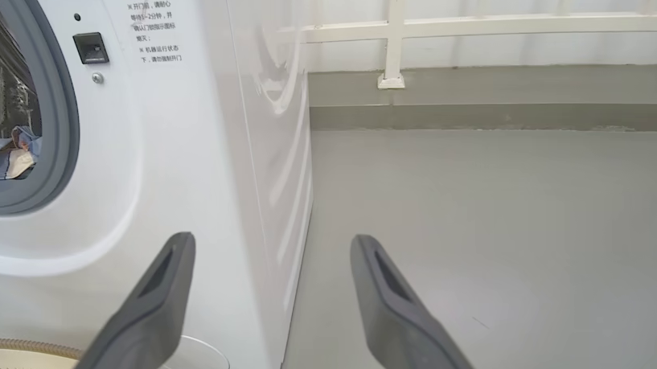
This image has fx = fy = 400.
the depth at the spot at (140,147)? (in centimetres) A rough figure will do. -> 28 cm
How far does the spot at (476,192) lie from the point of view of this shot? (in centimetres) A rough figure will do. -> 82 cm
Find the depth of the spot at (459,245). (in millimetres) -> 713 mm
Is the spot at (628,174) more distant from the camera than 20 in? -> yes
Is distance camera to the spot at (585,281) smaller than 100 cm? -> yes
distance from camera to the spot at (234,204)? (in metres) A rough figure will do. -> 0.31 m
